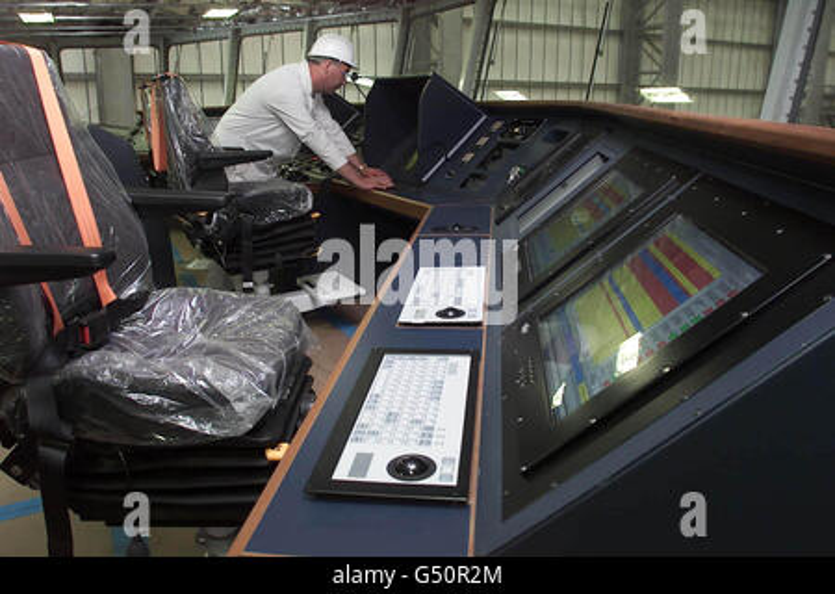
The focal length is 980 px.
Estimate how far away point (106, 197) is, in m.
2.182
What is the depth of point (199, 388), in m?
1.845
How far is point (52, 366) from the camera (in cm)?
187.4
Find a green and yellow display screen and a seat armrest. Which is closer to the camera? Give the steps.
Green and yellow display screen: at (637, 310), depth ≈ 170.1 cm
Seat armrest: at (175, 201), depth ≈ 235.7 cm
Compare the depths: 170.1 < 235.7
Answer: green and yellow display screen
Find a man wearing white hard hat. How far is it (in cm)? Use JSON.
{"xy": [297, 117], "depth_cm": 411.7}
